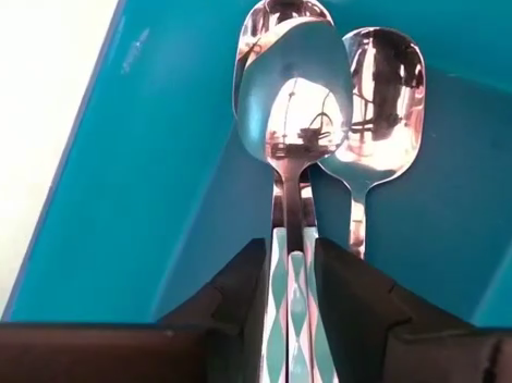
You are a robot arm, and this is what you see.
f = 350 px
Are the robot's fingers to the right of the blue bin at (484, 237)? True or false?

False.

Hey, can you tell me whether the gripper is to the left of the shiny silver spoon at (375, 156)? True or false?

True.

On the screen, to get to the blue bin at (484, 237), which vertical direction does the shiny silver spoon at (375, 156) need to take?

down

